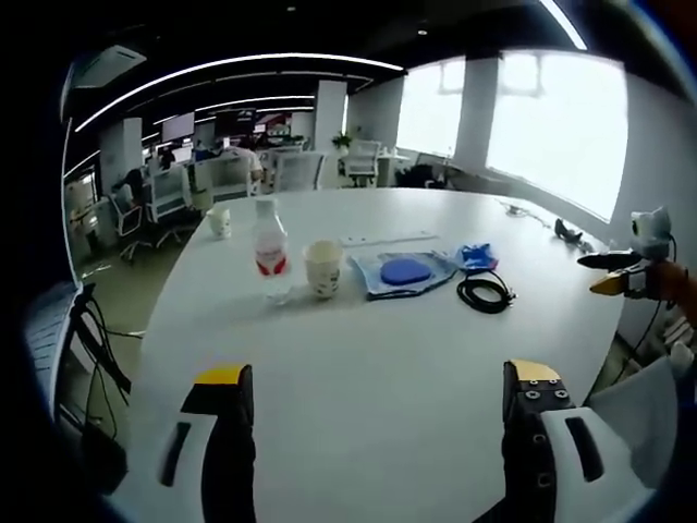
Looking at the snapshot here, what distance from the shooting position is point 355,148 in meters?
2.985

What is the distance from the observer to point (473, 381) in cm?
26.4

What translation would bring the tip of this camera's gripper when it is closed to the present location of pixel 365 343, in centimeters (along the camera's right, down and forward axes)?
(-0.6, 5.6, 19.1)

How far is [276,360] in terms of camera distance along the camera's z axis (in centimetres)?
27.2

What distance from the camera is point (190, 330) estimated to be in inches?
11.05

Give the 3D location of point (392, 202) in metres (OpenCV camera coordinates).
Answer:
(0.090, -0.279, 0.940)

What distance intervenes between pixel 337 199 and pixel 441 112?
10.853 feet

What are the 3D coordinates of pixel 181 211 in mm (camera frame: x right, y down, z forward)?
(-2231, -666, 1961)

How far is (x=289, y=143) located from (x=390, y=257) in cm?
558.8

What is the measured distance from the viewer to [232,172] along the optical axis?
5.910ft

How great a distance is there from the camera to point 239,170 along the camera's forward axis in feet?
5.925

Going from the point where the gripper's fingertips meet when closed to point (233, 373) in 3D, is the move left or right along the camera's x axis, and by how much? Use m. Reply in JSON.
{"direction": "left", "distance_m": 0.062}

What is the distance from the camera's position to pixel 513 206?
119.7 cm

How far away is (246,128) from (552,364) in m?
3.608

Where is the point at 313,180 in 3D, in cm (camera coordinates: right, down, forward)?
(-47.6, -72.4, 175.4)

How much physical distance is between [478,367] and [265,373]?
29.2cm

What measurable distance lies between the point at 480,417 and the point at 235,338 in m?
0.354

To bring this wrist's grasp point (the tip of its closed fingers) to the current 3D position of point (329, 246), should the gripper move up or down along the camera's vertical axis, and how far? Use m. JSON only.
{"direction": "up", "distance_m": 0.088}

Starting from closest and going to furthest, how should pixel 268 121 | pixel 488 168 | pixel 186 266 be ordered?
pixel 186 266
pixel 488 168
pixel 268 121

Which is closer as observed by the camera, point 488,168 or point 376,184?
point 488,168

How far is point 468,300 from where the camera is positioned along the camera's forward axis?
0.410 meters

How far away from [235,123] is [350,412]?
3.463 m

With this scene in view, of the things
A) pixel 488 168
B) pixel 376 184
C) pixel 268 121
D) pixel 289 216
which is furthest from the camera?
pixel 268 121

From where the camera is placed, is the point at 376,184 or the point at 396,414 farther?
the point at 376,184

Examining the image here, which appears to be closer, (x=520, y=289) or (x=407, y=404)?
(x=407, y=404)

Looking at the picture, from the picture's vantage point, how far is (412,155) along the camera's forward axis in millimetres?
3625

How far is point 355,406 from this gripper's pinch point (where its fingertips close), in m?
0.153
